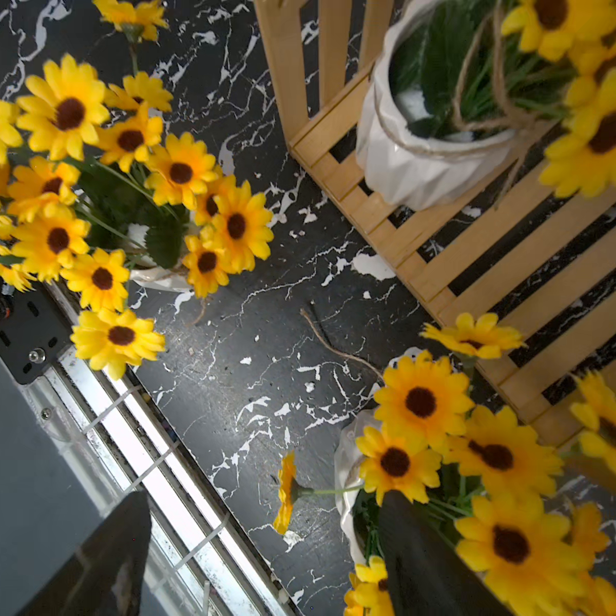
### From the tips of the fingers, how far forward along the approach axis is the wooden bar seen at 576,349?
roughly 137 millimeters

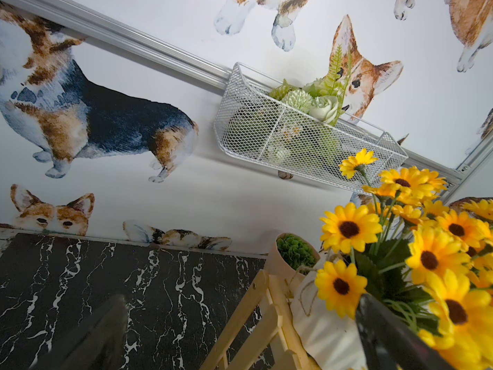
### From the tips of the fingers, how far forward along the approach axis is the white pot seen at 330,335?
roughly 58 millimeters

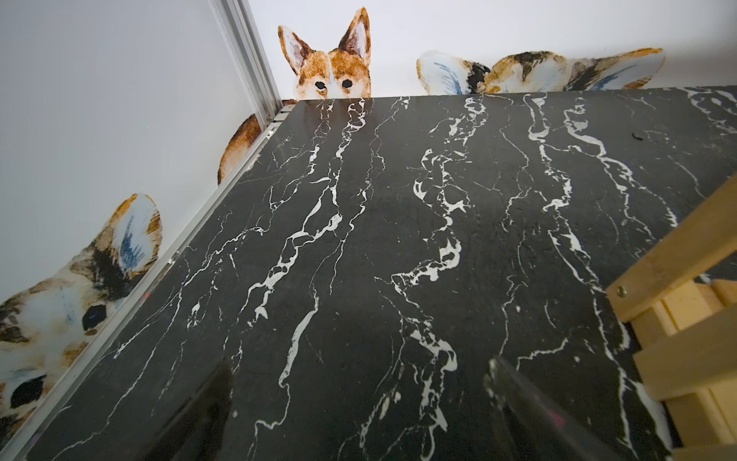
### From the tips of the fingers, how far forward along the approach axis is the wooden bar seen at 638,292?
roughly 50 millimeters

